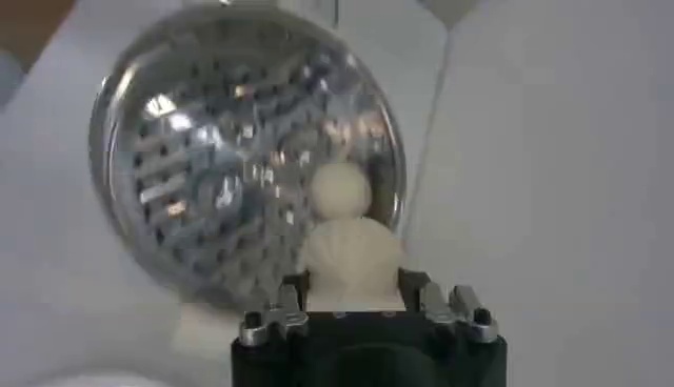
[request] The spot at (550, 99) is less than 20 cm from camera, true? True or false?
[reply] False
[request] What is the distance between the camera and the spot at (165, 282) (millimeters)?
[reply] About 280 mm from the camera.
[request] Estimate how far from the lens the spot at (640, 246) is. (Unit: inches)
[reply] Approximately 12.8 in.
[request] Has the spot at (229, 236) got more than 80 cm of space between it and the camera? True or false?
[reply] False
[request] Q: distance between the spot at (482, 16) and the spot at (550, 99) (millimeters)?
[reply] 323 mm or so.
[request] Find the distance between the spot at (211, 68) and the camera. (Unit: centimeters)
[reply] I'd estimate 37.1 cm.
